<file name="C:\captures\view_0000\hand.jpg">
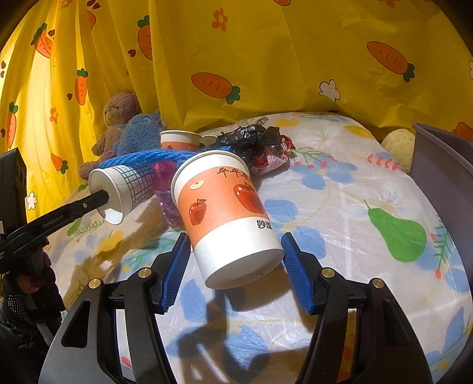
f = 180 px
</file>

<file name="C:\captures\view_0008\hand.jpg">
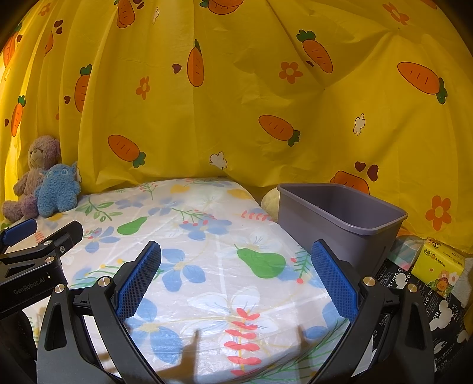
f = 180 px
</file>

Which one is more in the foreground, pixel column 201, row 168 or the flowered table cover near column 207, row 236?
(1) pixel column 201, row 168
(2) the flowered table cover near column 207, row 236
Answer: 2
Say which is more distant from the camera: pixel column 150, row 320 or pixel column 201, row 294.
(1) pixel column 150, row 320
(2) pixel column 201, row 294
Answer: 2
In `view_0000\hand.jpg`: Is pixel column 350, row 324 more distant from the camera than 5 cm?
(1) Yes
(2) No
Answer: 1
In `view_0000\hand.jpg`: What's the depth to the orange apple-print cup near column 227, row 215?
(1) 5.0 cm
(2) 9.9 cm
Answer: 2
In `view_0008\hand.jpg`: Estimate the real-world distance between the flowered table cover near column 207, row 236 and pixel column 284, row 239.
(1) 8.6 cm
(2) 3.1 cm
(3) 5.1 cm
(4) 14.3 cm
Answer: 4
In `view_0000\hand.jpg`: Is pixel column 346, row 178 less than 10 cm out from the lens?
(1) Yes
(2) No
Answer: 2
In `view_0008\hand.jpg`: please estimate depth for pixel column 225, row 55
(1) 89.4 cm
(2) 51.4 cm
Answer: 2
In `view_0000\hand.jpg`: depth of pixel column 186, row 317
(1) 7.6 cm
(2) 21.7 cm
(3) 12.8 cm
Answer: 3
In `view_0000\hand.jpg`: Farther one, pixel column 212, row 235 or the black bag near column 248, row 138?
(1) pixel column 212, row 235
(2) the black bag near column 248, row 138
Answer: 2
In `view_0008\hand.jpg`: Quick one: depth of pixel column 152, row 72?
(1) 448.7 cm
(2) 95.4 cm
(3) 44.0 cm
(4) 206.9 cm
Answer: 3
